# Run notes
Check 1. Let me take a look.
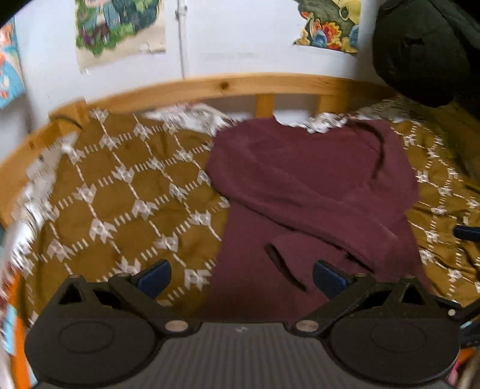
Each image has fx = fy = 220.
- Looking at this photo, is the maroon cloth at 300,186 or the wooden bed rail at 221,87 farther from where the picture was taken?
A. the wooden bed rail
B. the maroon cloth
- A. the wooden bed rail
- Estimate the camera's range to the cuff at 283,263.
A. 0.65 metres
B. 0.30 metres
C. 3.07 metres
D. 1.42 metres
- B. 0.30 metres
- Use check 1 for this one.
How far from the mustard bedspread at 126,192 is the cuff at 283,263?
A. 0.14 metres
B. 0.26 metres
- B. 0.26 metres
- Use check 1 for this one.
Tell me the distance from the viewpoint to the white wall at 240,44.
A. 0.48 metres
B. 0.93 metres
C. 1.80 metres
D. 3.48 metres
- A. 0.48 metres
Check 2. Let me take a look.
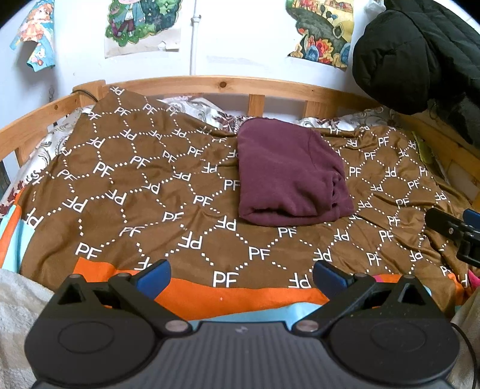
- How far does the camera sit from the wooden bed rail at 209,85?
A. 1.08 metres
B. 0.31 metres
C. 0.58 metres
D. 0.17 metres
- C. 0.58 metres
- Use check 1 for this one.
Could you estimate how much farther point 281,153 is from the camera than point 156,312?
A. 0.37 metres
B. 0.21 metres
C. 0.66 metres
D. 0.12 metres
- A. 0.37 metres
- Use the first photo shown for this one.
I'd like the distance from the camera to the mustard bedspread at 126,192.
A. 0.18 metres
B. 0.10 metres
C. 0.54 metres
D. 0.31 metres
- D. 0.31 metres
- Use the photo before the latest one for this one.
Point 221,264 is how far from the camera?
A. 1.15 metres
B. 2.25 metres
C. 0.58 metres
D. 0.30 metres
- D. 0.30 metres
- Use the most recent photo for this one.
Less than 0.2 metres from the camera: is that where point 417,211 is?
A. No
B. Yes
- A. No
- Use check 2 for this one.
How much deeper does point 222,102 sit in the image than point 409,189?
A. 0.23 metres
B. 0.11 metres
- A. 0.23 metres
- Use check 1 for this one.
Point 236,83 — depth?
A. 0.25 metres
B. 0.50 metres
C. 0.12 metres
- B. 0.50 metres
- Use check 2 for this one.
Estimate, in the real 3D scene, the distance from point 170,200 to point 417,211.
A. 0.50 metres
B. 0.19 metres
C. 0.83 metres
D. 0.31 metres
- A. 0.50 metres
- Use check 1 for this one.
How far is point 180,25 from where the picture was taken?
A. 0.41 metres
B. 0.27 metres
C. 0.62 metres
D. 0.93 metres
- A. 0.41 metres
